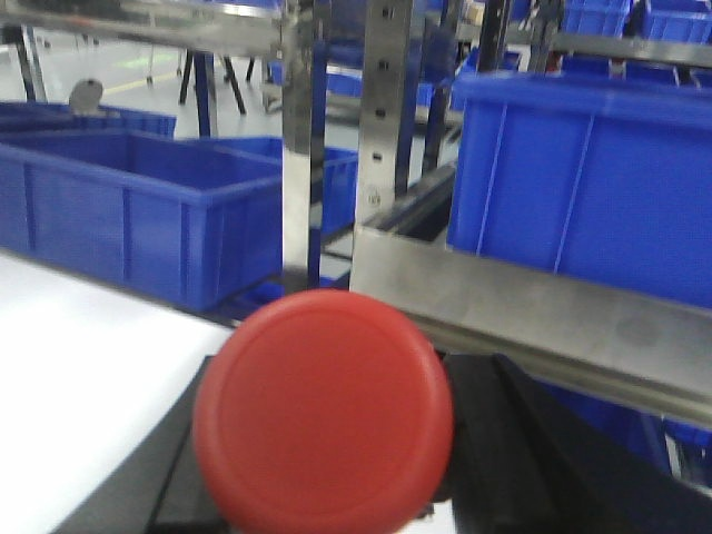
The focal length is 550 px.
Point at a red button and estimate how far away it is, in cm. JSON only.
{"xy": [323, 423], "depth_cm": 8.2}
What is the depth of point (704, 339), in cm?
43.8
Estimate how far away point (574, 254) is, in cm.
46.9
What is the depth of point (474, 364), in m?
0.11
